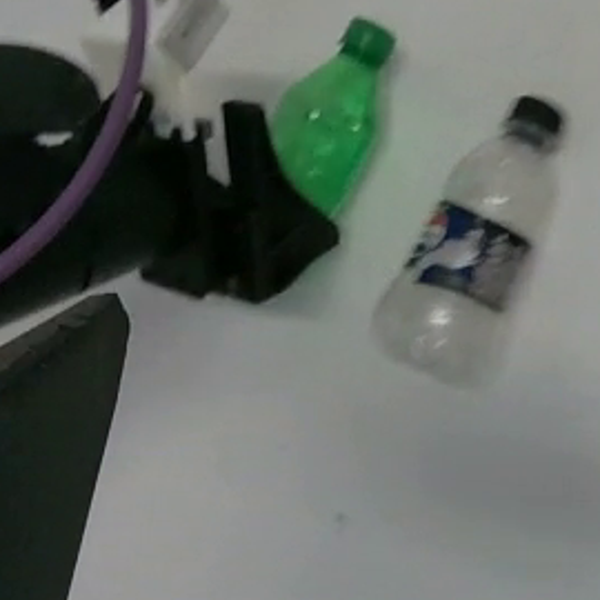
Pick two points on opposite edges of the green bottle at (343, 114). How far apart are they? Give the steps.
True size ≈ 5.3 cm
Edge pixels: (293, 87), (374, 131)
Apparent size = √((374 - 293)² + (131 - 87)²) = 92 px
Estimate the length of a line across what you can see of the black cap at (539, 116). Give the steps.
True size ≈ 3.0 cm
Edge pixels: (511, 106), (564, 125)
Apparent size = √((564 - 511)² + (125 - 106)²) = 56 px
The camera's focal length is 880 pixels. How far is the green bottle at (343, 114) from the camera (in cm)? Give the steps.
Depth = focal length × true size / apparent size = 880 × 5.3 / 92 = 50.7 cm
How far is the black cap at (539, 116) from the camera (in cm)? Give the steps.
Depth = focal length × true size / apparent size = 880 × 3.0 / 56 = 47.1 cm
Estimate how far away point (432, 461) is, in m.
0.469
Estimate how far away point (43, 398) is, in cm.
11.6
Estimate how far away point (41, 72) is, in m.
0.320
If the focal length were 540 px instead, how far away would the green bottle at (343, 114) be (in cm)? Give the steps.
Depth = focal length × true size / apparent size = 540 × 5.3 / 92 = 31.1 cm
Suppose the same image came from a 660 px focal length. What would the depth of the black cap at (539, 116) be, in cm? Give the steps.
Depth = focal length × true size / apparent size = 660 × 3.0 / 56 = 35.4 cm
